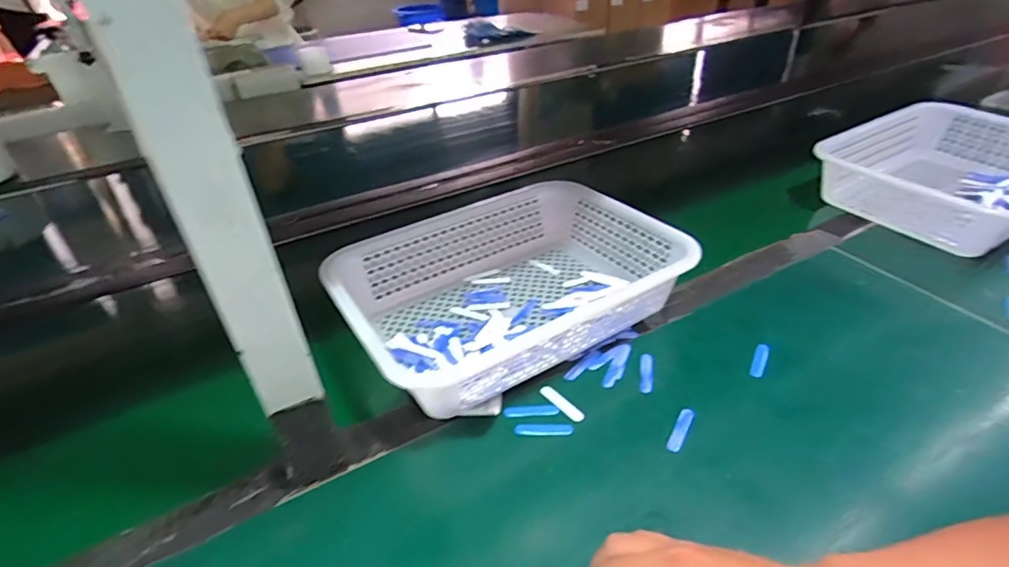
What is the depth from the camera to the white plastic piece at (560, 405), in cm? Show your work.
Opposite edges: (542, 387), (582, 420)
Physical size parallel to the image plane ≈ 5.0 cm
Apparent size = √((582 - 542)² + (420 - 387)²) = 52 px
Focal length ≈ 520 px
Depth = focal length × physical size / apparent size = 520 × 5.0 / 52 = 50.0 cm
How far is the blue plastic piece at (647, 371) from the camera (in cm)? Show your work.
Opposite edges: (646, 353), (646, 393)
Physical size parallel to the image plane ≈ 4.0 cm
Apparent size = 393 - 353 = 40 px
Depth = focal length × physical size / apparent size = 520 × 4.0 / 40 = 52.0 cm
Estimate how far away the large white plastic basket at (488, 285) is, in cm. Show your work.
Opposite edges: (391, 384), (655, 218)
Physical size parallel to the image plane ≈ 35.5 cm
Apparent size = √((655 - 391)² + (384 - 218)²) = 312 px
Depth = focal length × physical size / apparent size = 520 × 35.5 / 312 = 59.2 cm
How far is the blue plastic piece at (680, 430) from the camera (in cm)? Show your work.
Opposite edges: (690, 408), (671, 452)
Physical size parallel to the image plane ≈ 4.3 cm
Apparent size = √((690 - 671)² + (452 - 408)²) = 48 px
Depth = focal length × physical size / apparent size = 520 × 4.3 / 48 = 46.6 cm
